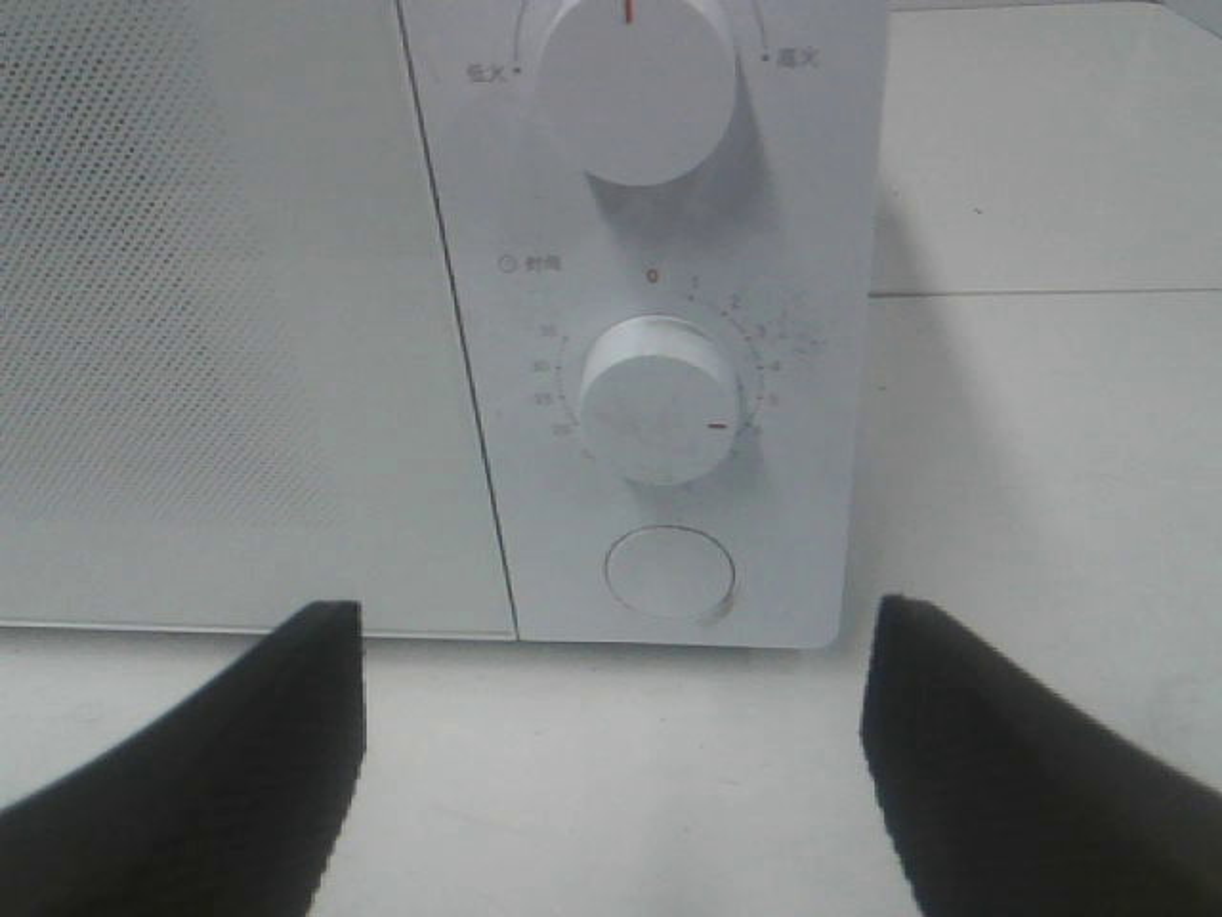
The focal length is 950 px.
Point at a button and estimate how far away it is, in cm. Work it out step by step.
Position in the image: (669, 572)
Edges: (606, 574), (734, 574)
Span in pixels = 734 - 606 = 128 px
Real span ≈ 3.6 cm
Depth = focal length × real span / span in pixels = 950 × 3.6 / 128 = 26.7 cm
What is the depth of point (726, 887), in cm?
24.0
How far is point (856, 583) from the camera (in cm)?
32.7
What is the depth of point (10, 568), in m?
0.29
